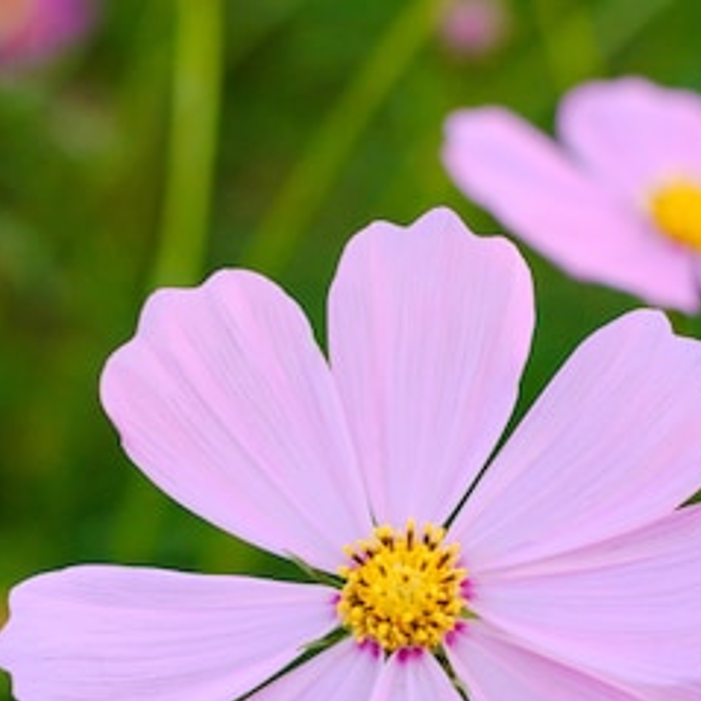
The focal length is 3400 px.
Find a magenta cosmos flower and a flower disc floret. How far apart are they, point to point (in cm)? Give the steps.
Magenta cosmos flower: pixel (415, 596), depth ~ 32.1 cm
Flower disc floret: pixel (403, 588), depth ~ 32.1 cm
Offset across the image ~ 0.1 cm
Depth offset = 32.1 - 32.1 = 0.0 cm
Total distance = sqrt(offset across the image**2 + depth offset**2) = sqrt(0.1**2 + 0.0**2) = 0.1 cm
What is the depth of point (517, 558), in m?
0.328
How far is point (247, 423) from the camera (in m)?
0.320
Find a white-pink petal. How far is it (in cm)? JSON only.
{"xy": [151, 646], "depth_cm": 31.6}
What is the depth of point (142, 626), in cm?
31.6
